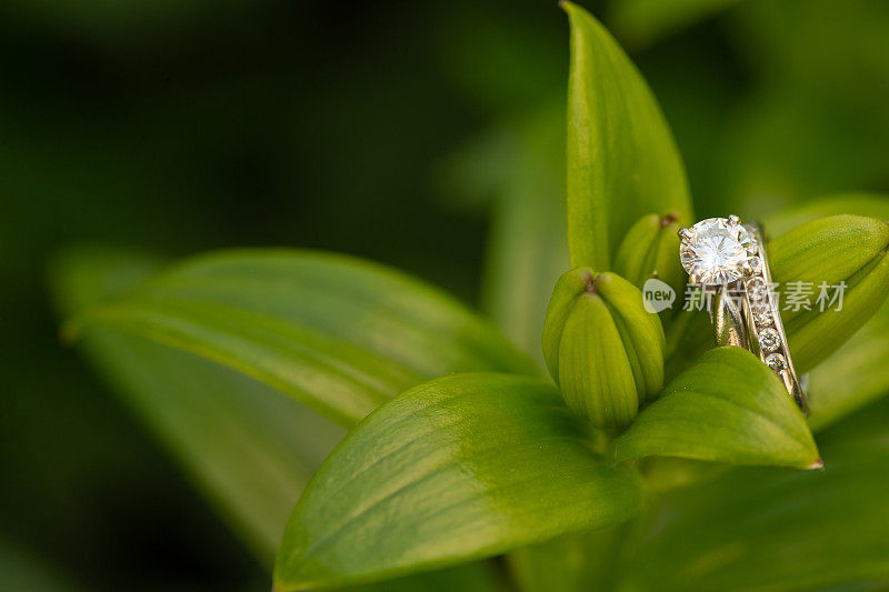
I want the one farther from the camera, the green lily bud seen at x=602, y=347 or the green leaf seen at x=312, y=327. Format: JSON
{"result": "green leaf"}
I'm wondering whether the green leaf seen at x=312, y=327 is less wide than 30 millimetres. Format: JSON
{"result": true}
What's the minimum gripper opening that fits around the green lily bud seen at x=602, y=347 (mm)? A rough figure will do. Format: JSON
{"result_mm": 10}
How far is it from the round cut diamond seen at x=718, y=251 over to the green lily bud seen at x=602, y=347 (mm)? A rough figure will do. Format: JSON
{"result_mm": 15}
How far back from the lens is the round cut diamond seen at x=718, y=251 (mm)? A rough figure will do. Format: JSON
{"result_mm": 111}
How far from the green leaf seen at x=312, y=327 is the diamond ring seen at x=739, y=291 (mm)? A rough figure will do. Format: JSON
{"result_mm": 42}
